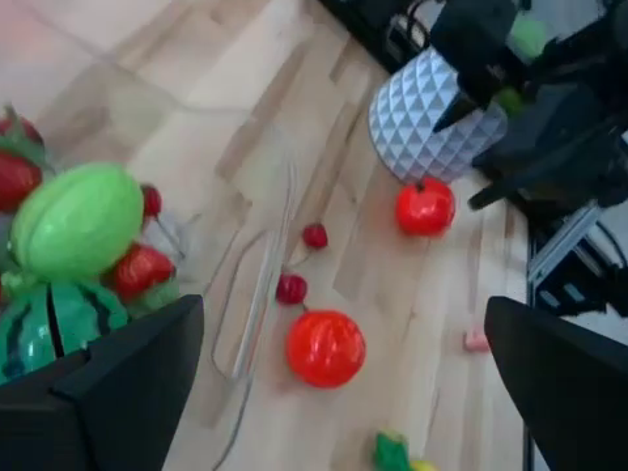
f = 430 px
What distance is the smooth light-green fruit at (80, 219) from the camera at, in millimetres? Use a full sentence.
In camera coordinates, the smooth light-green fruit at (80, 219) has a depth of 201 mm.
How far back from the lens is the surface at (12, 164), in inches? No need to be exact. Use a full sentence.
The range from the camera to the surface at (12, 164) is 8 in.
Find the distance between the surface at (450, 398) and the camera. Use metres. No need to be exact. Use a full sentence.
From where the picture was taken, the surface at (450, 398) is about 0.39 m away.
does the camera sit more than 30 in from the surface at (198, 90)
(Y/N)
N
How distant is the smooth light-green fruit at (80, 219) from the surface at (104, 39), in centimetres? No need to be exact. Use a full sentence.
The Euclidean distance from the surface at (104, 39) to the smooth light-green fruit at (80, 219) measures 16 cm.
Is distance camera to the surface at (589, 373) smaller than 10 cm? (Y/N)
Y
